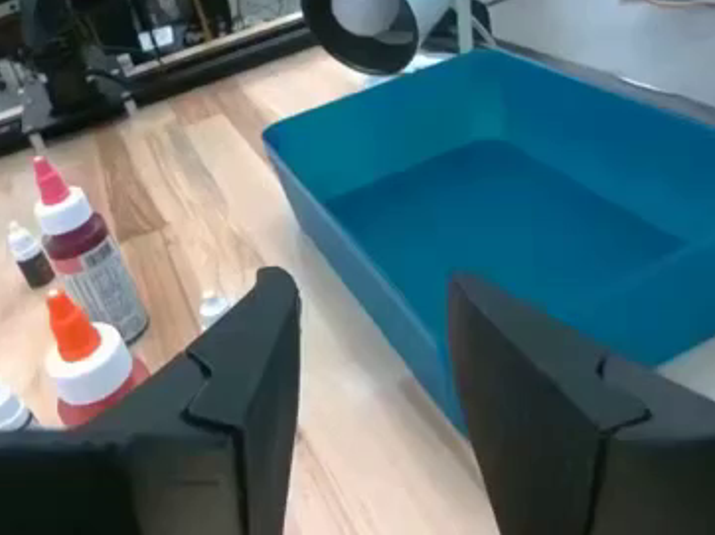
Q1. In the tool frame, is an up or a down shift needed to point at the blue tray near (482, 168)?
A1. down

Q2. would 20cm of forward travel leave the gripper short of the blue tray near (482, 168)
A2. yes

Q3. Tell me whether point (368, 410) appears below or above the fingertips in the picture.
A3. below

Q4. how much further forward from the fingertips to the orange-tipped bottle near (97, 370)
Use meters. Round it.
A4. 0.09m

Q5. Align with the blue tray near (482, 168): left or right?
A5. right

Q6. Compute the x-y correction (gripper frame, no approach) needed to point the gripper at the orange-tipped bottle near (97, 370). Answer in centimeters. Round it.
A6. left: 9cm and down: 8cm

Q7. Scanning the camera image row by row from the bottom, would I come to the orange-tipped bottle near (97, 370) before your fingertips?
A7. yes

